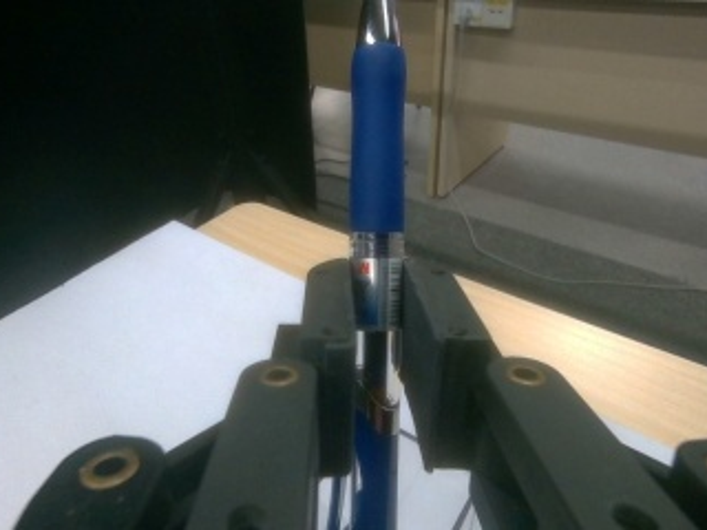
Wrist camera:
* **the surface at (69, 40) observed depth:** 81.2 cm.
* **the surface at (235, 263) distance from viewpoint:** 41.8 cm.
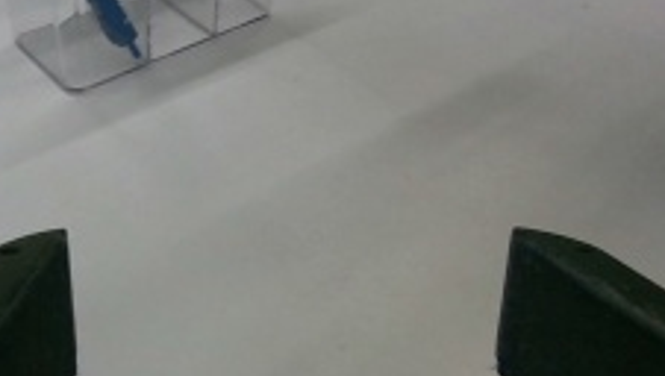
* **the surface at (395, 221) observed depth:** 26.2 cm.
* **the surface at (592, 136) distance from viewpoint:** 32.7 cm.
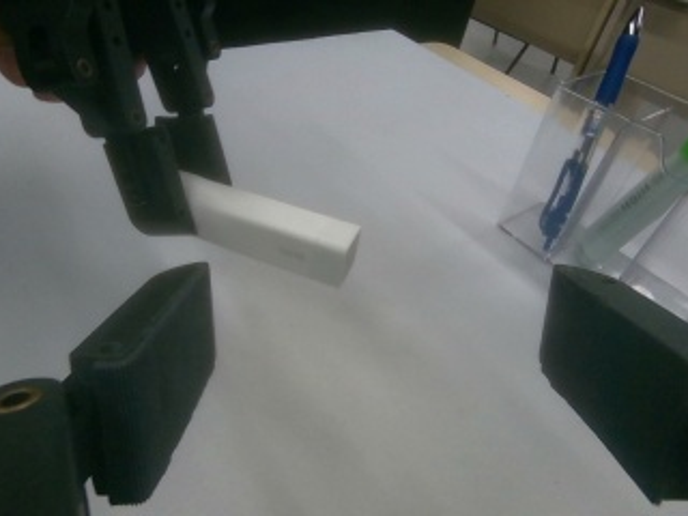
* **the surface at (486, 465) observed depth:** 20.0 cm.
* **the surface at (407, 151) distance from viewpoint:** 38.5 cm.
